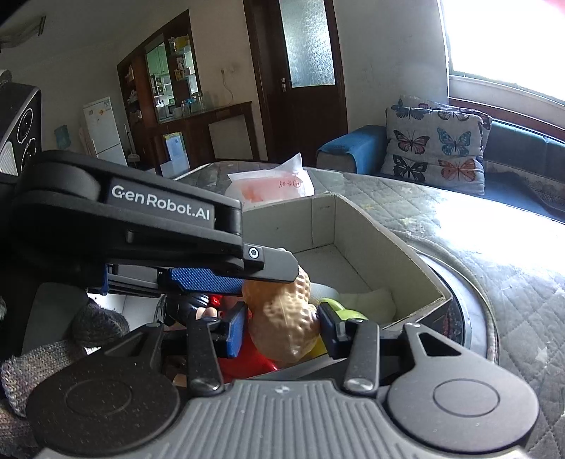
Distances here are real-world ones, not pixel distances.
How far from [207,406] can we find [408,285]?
0.18 meters

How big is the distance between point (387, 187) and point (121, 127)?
16.095 feet

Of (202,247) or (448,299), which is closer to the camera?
(202,247)

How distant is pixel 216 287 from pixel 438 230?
0.31 m

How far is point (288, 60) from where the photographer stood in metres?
2.06

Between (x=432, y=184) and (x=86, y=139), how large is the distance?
4665mm

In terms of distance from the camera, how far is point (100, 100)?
115.40 inches

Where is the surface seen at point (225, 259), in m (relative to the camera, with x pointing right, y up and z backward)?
(-0.024, -0.005, -0.108)

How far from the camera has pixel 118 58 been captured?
305.6 centimetres

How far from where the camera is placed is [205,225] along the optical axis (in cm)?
8.6

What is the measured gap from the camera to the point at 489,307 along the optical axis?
20.3 cm

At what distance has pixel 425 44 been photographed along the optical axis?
1171 mm

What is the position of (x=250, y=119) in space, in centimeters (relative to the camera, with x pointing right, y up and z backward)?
(-31.3, 123.6, -232.2)

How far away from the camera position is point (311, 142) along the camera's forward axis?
90.31 inches

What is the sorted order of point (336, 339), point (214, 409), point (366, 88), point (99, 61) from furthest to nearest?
point (99, 61), point (366, 88), point (336, 339), point (214, 409)

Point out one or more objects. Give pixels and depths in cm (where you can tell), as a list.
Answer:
- butterfly cushion (434, 145): 120.7 cm
- red toy (247, 357): 16.2 cm
- yellow-green toy (339, 307)
- box (385, 254): 21.4 cm

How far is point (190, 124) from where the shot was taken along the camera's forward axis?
1.88 metres

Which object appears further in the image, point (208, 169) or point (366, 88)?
point (366, 88)
